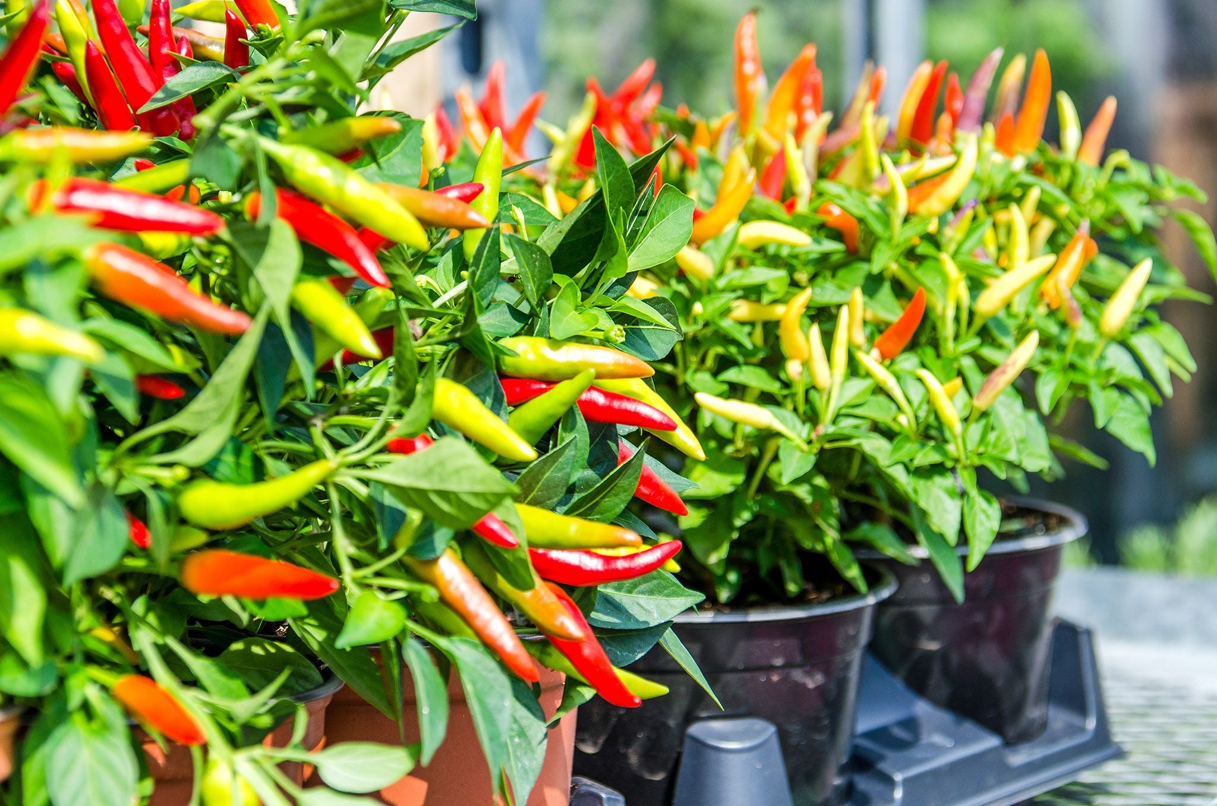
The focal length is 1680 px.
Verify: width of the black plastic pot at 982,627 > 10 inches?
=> Nope
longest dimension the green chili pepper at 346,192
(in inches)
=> 2.0 inches
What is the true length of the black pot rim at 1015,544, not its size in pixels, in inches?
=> 4.9 inches
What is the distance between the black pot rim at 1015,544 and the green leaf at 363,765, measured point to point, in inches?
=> 19.7 inches
